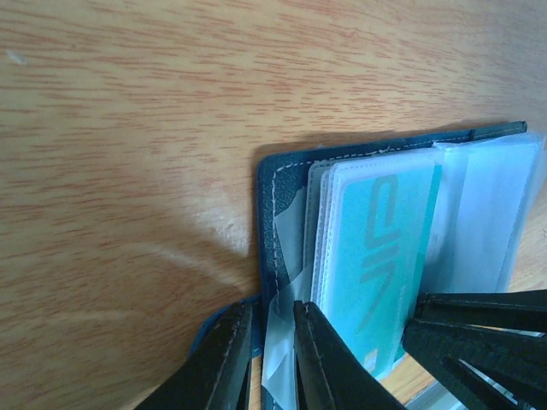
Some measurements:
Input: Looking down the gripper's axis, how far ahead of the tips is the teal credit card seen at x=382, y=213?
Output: Around 21 millimeters forward.
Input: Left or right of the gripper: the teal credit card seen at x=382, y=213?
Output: From what I can see, right.
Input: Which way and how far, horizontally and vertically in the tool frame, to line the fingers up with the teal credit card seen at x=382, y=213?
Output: Move the gripper 34 millimeters right and 24 millimeters up.
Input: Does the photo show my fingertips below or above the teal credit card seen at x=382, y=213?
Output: In the photo, the fingertips are below the teal credit card seen at x=382, y=213.
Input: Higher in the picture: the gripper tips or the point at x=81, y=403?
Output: The gripper tips are higher in the picture.
